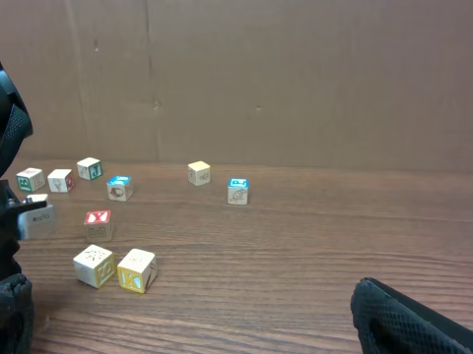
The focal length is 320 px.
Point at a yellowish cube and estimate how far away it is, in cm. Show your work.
Pixel: (138, 265)
Edge pixels: (131, 290), (142, 250)
Size in the image = sqrt((142 - 131)^2 + (290 - 250)^2) = 41 px
True size: about 4.2 cm
Distance = focal length * true size / size in the image = 320 * 4.2 / 41 = 32.8 cm
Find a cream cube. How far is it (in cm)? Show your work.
Pixel: (95, 261)
Edge pixels: (76, 256), (114, 275)
Size in the image = sqrt((114 - 76)^2 + (275 - 256)^2) = 42 px
True size: about 4.6 cm
Distance = focal length * true size / size in the image = 320 * 4.6 / 42 = 35.0 cm
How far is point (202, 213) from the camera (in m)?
0.472
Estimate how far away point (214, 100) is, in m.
0.586
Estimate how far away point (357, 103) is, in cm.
55.6
